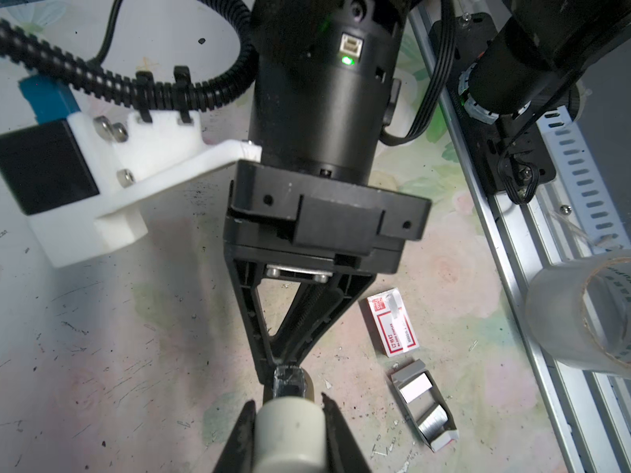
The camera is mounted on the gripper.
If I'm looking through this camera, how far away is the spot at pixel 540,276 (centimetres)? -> 27.1 centimetres.
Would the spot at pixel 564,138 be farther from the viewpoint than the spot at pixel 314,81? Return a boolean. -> true
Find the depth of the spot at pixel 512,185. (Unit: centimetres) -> Roughly 27.6 centimetres from the viewpoint.
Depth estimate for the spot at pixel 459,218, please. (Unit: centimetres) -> The depth is 28.7 centimetres.
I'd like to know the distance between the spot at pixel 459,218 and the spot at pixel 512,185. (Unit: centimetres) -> It comes to 5.0 centimetres.
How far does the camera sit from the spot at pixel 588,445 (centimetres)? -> Roughly 24.4 centimetres.
